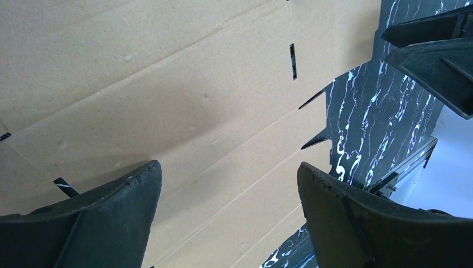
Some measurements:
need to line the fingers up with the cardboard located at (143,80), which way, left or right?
left

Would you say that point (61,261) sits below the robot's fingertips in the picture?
yes

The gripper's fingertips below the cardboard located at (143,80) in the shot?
yes

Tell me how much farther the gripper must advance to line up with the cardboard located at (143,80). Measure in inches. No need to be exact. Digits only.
1

